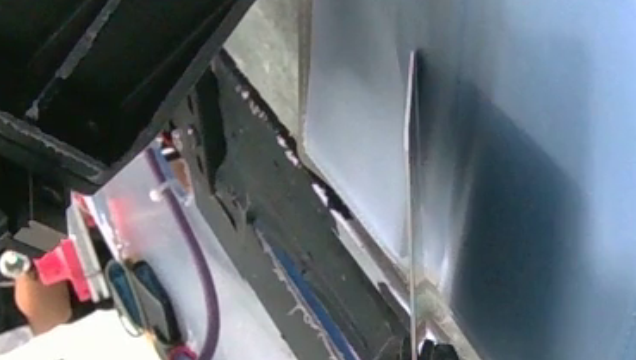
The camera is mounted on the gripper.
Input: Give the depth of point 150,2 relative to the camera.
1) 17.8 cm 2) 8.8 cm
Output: 1
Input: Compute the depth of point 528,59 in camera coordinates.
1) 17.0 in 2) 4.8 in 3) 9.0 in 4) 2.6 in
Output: 2
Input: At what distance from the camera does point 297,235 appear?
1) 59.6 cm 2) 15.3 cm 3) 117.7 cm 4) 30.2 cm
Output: 4
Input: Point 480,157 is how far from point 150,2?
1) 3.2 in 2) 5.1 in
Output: 1
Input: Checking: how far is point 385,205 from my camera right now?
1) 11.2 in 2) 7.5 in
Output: 2
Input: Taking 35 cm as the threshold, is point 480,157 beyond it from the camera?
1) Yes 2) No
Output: 2
